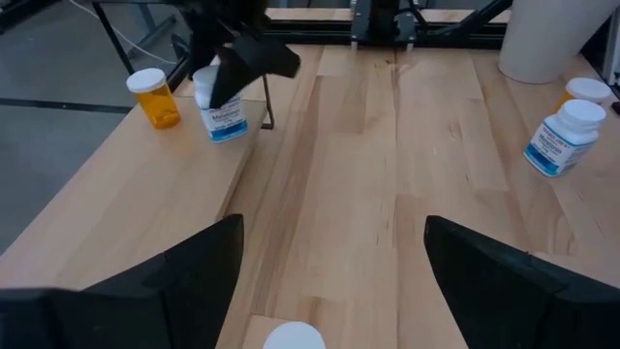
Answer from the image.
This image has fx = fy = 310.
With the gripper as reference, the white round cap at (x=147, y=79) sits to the left.
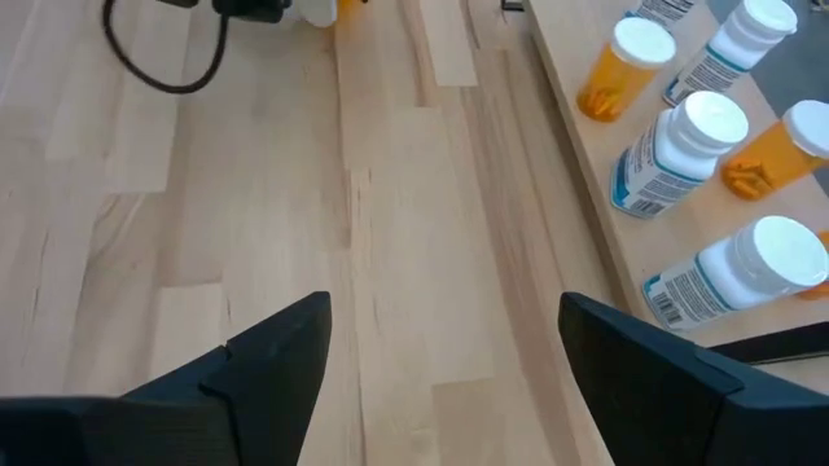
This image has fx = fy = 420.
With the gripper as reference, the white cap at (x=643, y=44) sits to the right.
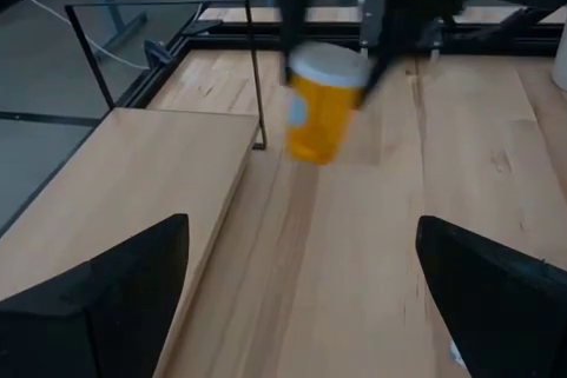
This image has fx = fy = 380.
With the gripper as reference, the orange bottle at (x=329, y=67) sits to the right.
